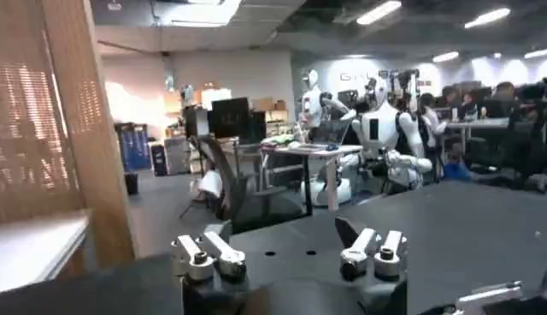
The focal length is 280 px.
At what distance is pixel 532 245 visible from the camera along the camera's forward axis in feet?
1.635

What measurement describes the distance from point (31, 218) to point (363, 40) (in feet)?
22.614

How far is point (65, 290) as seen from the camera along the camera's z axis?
50.4 cm

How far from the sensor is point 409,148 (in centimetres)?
202.3

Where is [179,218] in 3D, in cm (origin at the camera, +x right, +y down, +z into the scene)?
(-117.9, 77.5, 358.7)

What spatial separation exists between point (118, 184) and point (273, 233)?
62.7 cm

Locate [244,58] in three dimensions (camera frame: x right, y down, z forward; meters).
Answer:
(-0.654, -2.421, 6.893)

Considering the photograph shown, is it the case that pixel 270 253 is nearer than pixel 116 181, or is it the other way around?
pixel 270 253

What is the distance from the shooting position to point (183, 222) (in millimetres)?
3419

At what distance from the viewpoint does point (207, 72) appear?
686.6cm

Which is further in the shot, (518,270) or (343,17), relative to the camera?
(343,17)

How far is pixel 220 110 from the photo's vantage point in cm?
241.9

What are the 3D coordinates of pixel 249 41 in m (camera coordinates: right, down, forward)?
(-0.529, -2.837, 6.881)

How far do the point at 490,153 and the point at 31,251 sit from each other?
3709mm

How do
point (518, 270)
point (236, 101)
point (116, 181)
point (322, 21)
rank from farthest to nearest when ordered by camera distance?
1. point (322, 21)
2. point (236, 101)
3. point (116, 181)
4. point (518, 270)

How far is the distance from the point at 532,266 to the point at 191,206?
393.6 cm

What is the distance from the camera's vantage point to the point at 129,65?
6.608 metres

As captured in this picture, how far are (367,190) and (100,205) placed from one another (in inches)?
120.37

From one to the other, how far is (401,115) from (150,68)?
626.2cm

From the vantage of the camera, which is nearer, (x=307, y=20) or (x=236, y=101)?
(x=236, y=101)

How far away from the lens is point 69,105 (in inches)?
43.61

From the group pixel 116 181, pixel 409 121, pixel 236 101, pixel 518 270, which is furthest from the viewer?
pixel 236 101

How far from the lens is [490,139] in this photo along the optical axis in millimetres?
3006
